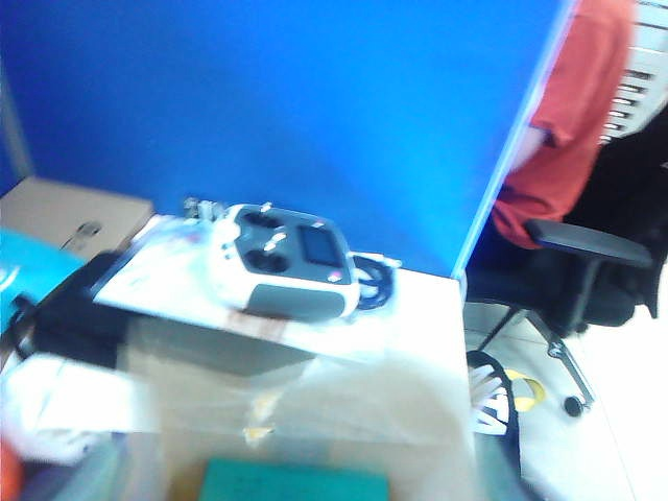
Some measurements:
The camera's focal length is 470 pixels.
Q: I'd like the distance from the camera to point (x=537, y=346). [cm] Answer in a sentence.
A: The range from the camera to point (x=537, y=346) is 153.8 cm.
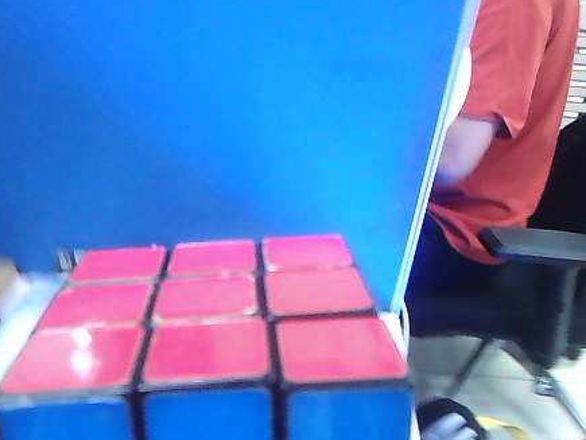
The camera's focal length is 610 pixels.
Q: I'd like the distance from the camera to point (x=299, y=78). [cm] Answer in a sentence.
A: The range from the camera to point (x=299, y=78) is 53.3 cm.
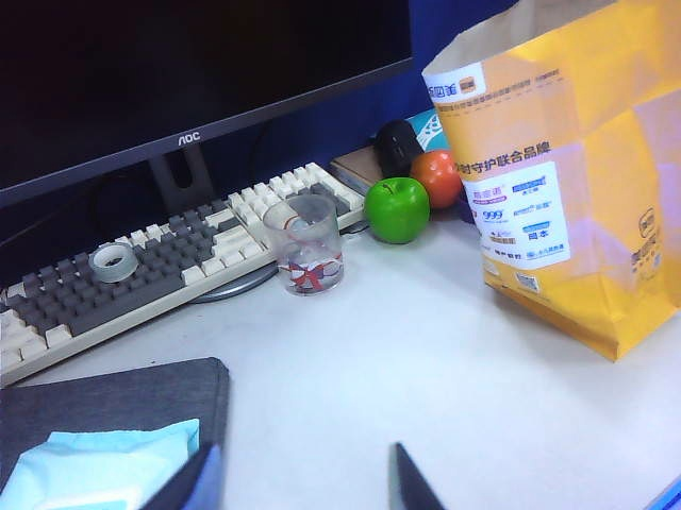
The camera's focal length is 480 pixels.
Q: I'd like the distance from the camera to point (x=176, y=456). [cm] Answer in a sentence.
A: The range from the camera to point (x=176, y=456) is 32.0 cm.
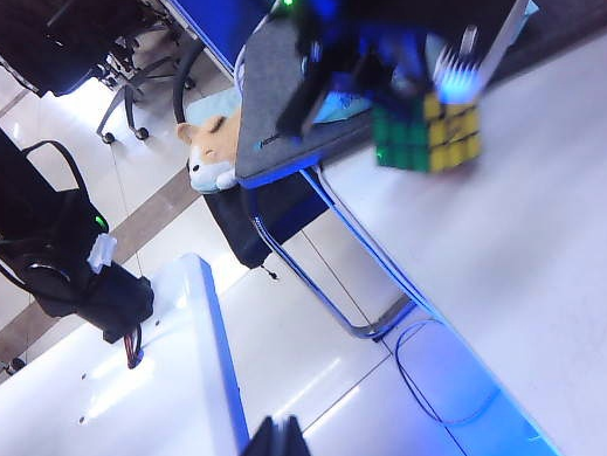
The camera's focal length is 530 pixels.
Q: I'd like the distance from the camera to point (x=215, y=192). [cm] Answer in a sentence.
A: The range from the camera to point (x=215, y=192) is 119.7 cm.
